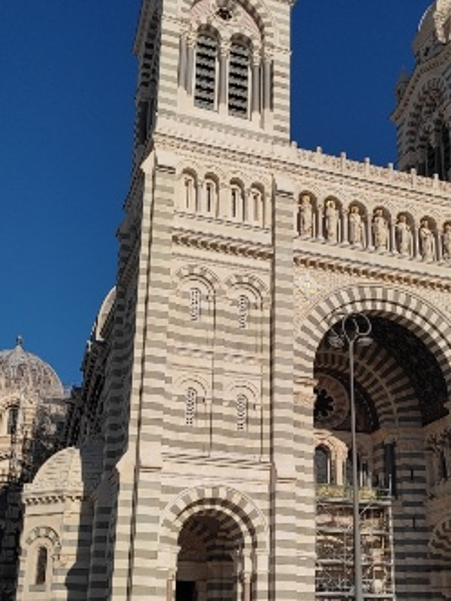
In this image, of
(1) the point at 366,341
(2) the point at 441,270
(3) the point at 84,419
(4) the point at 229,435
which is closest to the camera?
(1) the point at 366,341

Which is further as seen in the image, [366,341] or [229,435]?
[229,435]

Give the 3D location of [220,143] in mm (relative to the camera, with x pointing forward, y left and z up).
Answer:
(30399, 170, 5707)

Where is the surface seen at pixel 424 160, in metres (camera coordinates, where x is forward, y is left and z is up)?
(38.21, -9.40, 6.57)

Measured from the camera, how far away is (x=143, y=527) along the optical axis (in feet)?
77.0

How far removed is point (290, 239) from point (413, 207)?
5.99 meters

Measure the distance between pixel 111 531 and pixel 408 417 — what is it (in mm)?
13560

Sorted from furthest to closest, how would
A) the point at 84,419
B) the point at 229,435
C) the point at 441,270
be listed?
the point at 84,419 → the point at 441,270 → the point at 229,435

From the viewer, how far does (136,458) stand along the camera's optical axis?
80.5 ft

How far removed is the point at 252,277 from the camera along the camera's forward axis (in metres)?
28.7

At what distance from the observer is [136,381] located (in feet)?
84.3

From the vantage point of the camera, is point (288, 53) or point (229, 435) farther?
point (288, 53)

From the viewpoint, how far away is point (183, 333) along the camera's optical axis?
89.4 ft

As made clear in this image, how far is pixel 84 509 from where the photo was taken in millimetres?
29644

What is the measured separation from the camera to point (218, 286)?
28236mm

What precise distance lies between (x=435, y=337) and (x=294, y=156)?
877 centimetres

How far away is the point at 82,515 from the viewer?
29.5 meters

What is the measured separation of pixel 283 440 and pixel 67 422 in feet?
79.3

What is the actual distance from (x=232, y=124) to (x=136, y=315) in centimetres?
908

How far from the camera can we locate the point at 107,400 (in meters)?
28.6

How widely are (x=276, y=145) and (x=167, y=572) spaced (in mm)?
16387

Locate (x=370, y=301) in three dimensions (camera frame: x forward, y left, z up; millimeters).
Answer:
(30041, -5446, -36)
